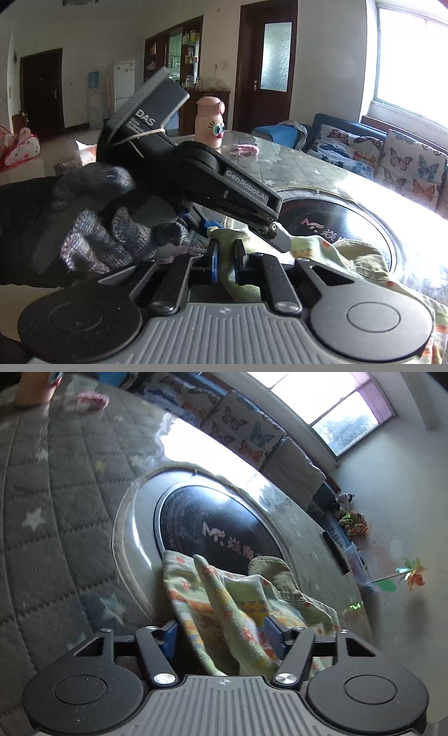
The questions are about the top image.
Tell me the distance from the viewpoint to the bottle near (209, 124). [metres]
Its depth is about 0.603 metres.
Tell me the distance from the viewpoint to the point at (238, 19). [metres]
Its depth is about 2.259 metres.
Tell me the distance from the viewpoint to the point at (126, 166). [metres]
Its depth is about 0.151 metres.
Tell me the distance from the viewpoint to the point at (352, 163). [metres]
Its depth is about 1.444 metres.
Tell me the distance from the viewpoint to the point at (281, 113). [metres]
Its depth is about 2.501 metres.
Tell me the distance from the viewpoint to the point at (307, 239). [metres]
Its depth is about 0.243 metres.
